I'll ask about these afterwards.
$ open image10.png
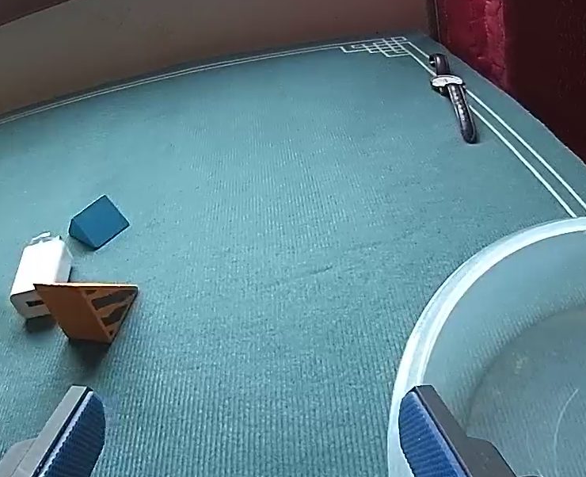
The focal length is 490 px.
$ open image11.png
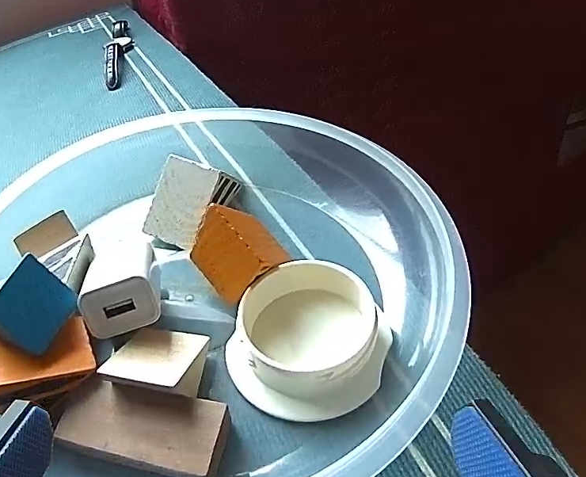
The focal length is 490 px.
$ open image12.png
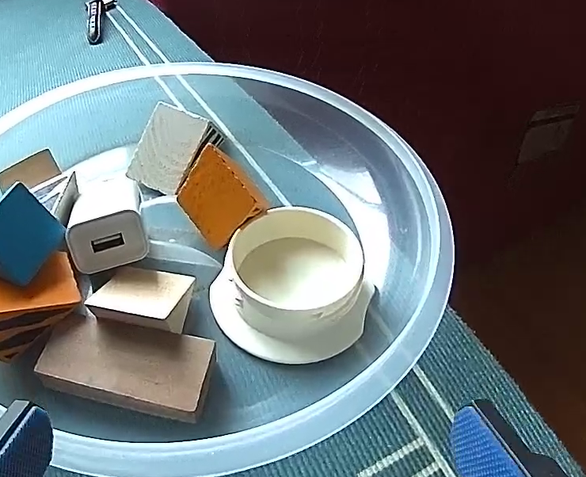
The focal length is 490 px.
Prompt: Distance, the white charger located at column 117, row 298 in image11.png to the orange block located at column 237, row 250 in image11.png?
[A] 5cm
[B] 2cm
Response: A

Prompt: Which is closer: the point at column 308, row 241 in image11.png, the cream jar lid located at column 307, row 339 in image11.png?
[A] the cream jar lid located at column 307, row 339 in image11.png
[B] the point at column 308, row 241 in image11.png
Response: A

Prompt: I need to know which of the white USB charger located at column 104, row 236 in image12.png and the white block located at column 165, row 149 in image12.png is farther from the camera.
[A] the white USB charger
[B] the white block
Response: B

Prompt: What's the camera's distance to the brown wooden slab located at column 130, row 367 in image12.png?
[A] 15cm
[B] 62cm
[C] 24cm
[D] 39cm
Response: A

